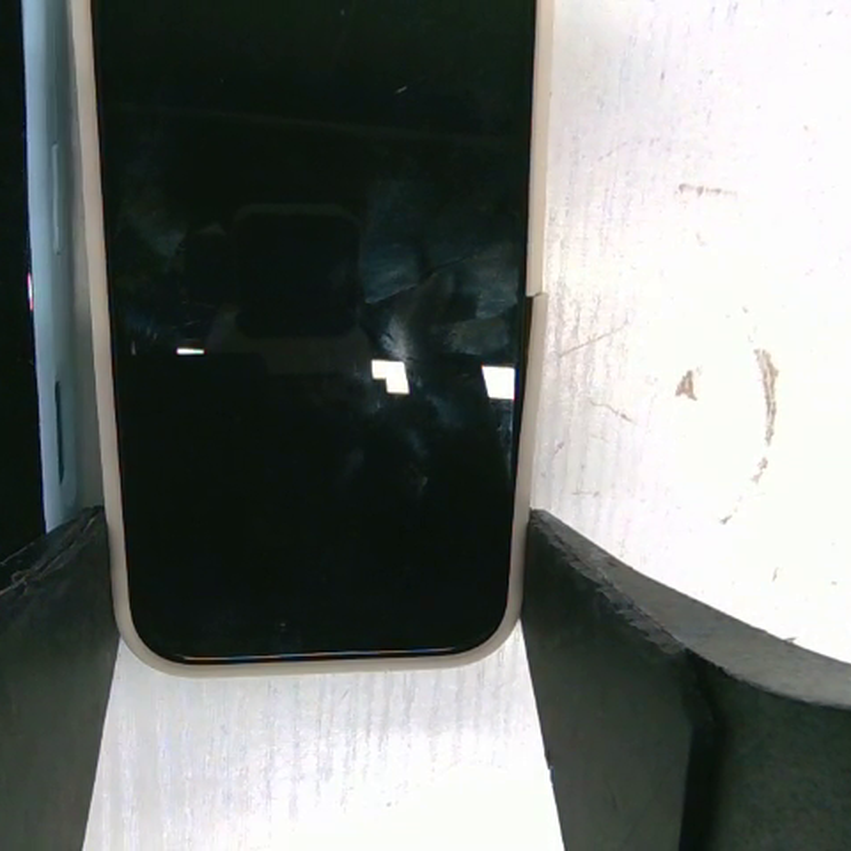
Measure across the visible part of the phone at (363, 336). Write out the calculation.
True size ~ 7.4 cm
Edges: (94, 336), (534, 336)
Size in pixels = 534 - 94 = 440 px
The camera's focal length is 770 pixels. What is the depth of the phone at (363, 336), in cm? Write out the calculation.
Depth = focal length * true size / size in pixels = 770 * 7.4 / 440 = 12.9 cm
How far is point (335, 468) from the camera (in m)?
0.133
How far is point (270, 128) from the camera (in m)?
0.119
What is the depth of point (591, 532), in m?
0.150
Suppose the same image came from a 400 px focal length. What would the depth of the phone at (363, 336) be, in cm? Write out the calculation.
Depth = focal length * true size / size in pixels = 400 * 7.4 / 440 = 6.7 cm
